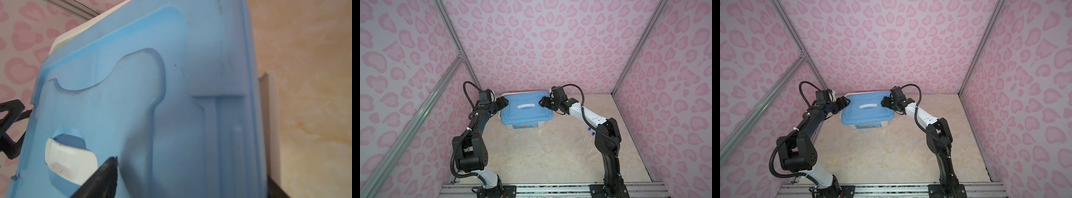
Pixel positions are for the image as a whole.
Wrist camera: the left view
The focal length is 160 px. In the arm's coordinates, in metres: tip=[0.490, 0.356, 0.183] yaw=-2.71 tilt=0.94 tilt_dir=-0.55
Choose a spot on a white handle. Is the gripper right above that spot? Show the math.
White handle: at (69, 161)
Spot straight below the gripper: (175, 165)
Gap right in the image ≈ -0.101 m
Gap up in the image ≈ -0.006 m, ignoring height (the point only appears above the landing spot because of the viewpoint)
Image right, in the arm's axes = (cos(yaw), sin(yaw)) = (cos(-2.71), sin(-2.71)) = (-0.908, -0.418)
Image up, in the arm's axes = (-sin(yaw), cos(yaw)) = (0.418, -0.908)
Move = gap right × image right + gap up × image up = -0.101 × (-0.908, -0.418) + (-0.006) × (0.418, -0.908) = (0.089, 0.048) m
Target = tip + move = (0.490, 0.356) + (0.089, 0.048) = (0.579, 0.404) m
Length of the move = √(0.089² + 0.048²) = 0.101 m
Lined up (within 0.02 m)? 0.101 ≥ 0.02, so no
